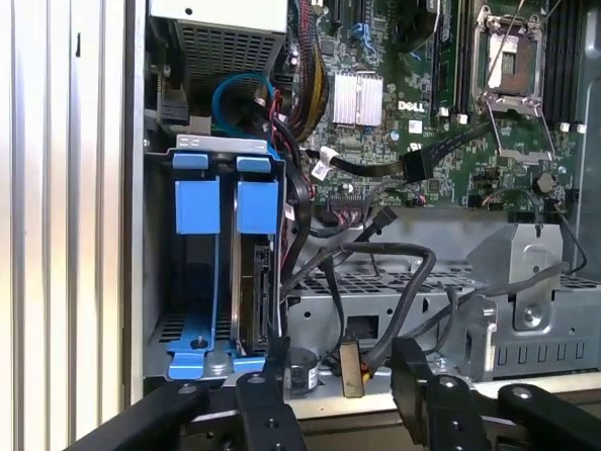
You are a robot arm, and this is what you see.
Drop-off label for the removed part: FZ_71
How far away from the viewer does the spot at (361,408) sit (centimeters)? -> roughly 20.9 cm
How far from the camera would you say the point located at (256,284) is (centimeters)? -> roughly 21.1 cm
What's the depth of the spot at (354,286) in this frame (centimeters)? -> roughly 30.7 cm
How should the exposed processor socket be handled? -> Avoid touching its contacts, and keep dust and tools away from it.
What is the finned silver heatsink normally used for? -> It draws heat away from a chip to keep it cool.
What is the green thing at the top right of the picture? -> It is a computer's green circuit board, the motherboard.
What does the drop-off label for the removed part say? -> FZ_71
